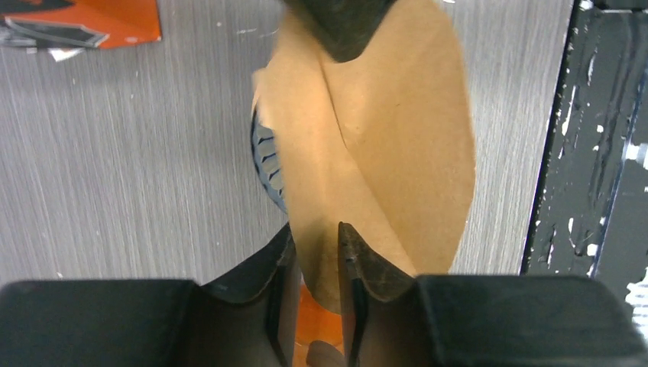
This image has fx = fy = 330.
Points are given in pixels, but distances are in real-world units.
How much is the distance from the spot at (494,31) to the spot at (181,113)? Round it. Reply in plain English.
roughly 28cm
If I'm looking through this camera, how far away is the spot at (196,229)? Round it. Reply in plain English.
Roughly 34cm from the viewpoint.
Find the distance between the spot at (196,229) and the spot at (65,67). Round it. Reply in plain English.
roughly 20cm
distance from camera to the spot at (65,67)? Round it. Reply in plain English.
I'd estimate 31cm.
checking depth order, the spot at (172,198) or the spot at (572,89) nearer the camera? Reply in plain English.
The spot at (572,89) is nearer.
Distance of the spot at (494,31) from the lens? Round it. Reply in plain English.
Around 27cm.
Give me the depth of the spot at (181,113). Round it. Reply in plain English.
It's about 31cm away.
